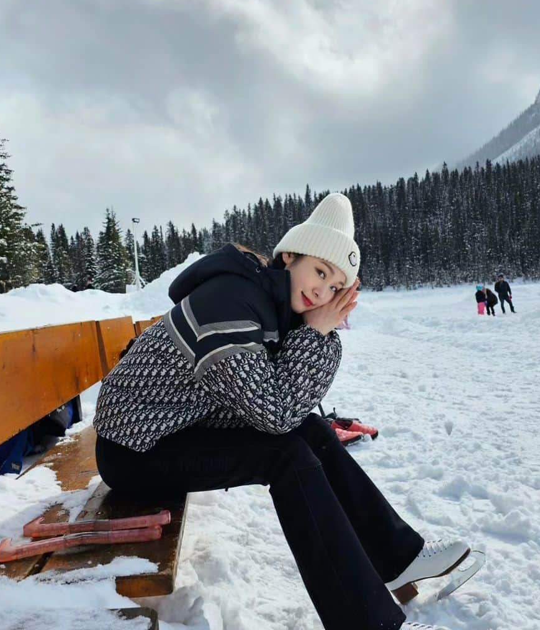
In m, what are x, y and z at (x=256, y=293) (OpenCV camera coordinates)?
(-0.05, -0.08, 1.92)

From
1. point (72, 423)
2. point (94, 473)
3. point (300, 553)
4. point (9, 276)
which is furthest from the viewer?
point (9, 276)

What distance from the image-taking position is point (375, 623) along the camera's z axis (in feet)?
5.04

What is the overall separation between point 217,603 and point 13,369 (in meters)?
1.37

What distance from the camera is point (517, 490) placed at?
9.83 ft

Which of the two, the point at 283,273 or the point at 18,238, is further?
the point at 18,238

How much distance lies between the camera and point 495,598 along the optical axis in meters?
1.99

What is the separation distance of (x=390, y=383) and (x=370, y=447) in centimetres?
284

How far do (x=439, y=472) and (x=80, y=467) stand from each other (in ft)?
7.55

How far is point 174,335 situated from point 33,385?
112cm

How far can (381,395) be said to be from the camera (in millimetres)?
5988

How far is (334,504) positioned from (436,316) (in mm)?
21425

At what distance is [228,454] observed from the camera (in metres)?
1.88

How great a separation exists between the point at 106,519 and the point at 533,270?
258ft

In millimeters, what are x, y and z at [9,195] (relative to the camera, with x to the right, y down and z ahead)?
(-20920, -9554, 40182)

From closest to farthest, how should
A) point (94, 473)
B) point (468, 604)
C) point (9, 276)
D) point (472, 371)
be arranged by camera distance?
point (468, 604), point (94, 473), point (472, 371), point (9, 276)

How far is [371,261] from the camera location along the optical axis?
79857mm

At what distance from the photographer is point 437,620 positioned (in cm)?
190

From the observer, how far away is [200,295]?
6.05 ft

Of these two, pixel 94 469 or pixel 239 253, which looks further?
pixel 94 469

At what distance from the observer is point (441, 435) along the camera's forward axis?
13.8 feet

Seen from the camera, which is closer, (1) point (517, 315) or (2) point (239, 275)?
(2) point (239, 275)

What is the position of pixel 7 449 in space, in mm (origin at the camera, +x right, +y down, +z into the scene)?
(-1555, 798, 2924)
